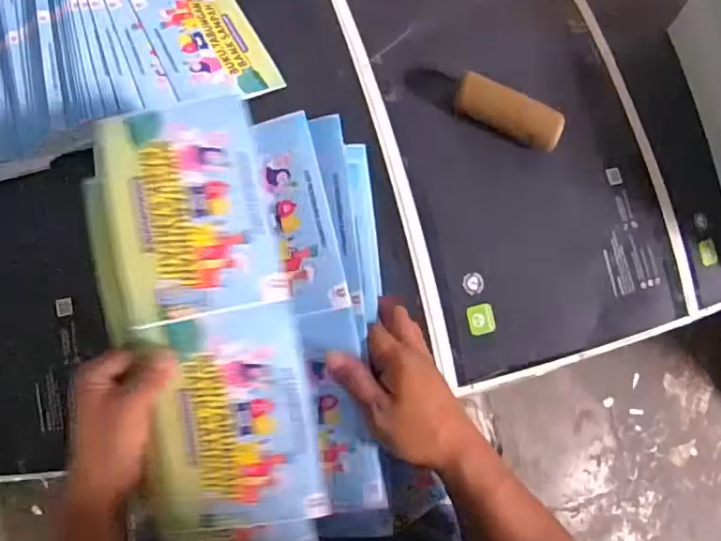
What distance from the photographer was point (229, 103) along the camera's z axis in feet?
1.303

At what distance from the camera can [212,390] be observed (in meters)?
0.380

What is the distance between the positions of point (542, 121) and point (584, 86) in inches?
4.16

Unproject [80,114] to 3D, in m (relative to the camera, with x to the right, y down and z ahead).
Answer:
(-0.255, -0.149, 0.479)

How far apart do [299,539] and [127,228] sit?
250mm

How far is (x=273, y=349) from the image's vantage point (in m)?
0.385

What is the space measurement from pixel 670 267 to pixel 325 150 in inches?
15.06

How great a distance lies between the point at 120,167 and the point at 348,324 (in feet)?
0.671

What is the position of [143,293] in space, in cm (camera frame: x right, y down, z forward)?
(-14.6, 1.6, 37.2)

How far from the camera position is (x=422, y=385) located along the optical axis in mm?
406

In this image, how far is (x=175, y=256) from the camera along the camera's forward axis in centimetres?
37.7

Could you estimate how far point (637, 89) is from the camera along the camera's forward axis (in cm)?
57.7

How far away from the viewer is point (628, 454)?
1281 millimetres

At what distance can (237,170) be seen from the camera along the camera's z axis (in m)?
0.389

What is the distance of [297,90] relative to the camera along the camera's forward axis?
54.7 centimetres

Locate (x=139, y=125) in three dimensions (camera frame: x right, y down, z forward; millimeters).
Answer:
(-156, -106, 387)

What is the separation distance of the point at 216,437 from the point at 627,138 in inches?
19.90

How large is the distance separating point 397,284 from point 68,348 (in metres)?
0.309
